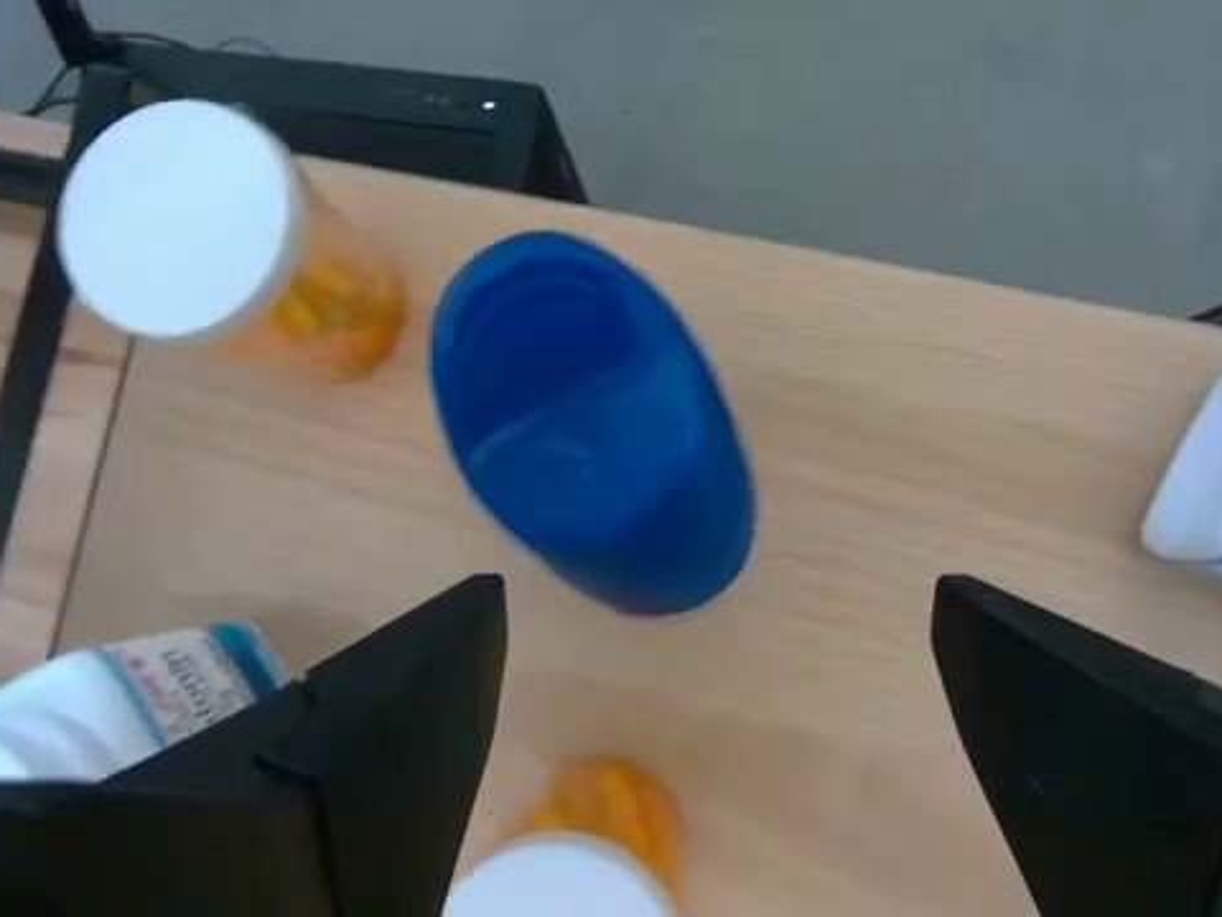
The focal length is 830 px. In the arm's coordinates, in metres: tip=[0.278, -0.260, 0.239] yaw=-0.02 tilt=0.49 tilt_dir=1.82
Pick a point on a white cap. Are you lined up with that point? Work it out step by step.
White cap: pixel (174, 217)
Where the gripper would land: (748, 581)
Gap right in the picture ≈ -0.106 m
Gap up in the picture ≈ 0.071 m
Picture right, in the arm's axes = (cos(yaw), sin(yaw)) = (cos(-0.02), sin(-0.02)) = (1.000, -0.020)
Picture up, in the arm's axes = (-sin(yaw), cos(yaw)) = (0.020, 1.000)
Move = gap right × picture right + gap up × picture up = -0.106 × (1.000, -0.020) + 0.071 × (0.020, 1.000) = (-0.105, 0.073) m
Goal = tip + move = (0.278, -0.260) + (-0.105, 0.073) = (0.173, -0.187) m
Length of the move = √((-0.105)² + 0.073²) = 0.128 m
Lined up (within 0.02 m)? 0.128 ≥ 0.02, so no
